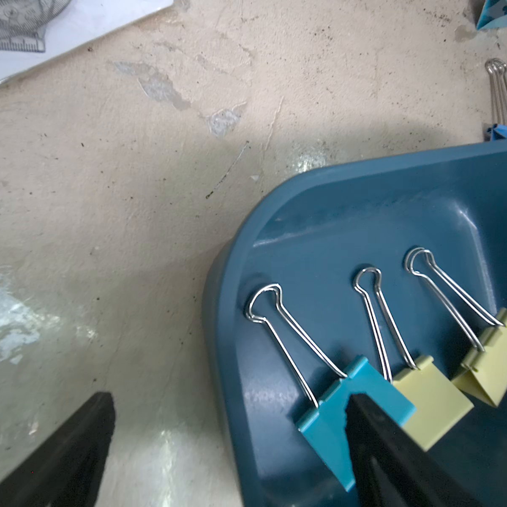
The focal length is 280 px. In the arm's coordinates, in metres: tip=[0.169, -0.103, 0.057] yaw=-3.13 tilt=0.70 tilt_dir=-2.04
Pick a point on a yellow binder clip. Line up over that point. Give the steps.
Yellow binder clip: pixel (442, 404)
Where the gripper would land: (204, 373)
Error right in the image ~ 0.137 m
Error up in the image ~ -0.026 m
Image right, in the arm's axes = (cos(yaw), sin(yaw)) = (cos(-3.13), sin(-3.13)) = (-1.000, -0.012)
Image up, in the arm's axes = (-sin(yaw), cos(yaw)) = (0.012, -1.000)
Move = error right * image right + error up * image up = 0.137 * (-1.000, -0.012) + (-0.026) * (0.012, -1.000) = (-0.137, 0.024) m
New position = tip + move = (0.169, -0.103) + (-0.137, 0.024) = (0.032, -0.079) m
Length of the move = sqrt((-0.137)**2 + 0.024**2) = 0.139 m
Lined up already (within 0.02 m)? 0.139 >= 0.02, so no
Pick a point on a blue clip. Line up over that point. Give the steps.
Blue clip: pixel (320, 425)
Where the gripper would land: (204, 373)
Error right in the image ~ 0.058 m
Error up in the image ~ -0.027 m
Image right, in the arm's axes = (cos(yaw), sin(yaw)) = (cos(-3.13), sin(-3.13)) = (-1.000, -0.012)
Image up, in the arm's axes = (-sin(yaw), cos(yaw)) = (0.012, -1.000)
Move = error right * image right + error up * image up = 0.058 * (-1.000, -0.012) + (-0.027) * (0.012, -1.000) = (-0.058, 0.026) m
New position = tip + move = (0.169, -0.103) + (-0.058, 0.026) = (0.111, -0.077) m
Length of the move = sqrt((-0.058)**2 + 0.026**2) = 0.064 m
Lined up already (within 0.02 m)? 0.064 >= 0.02, so no
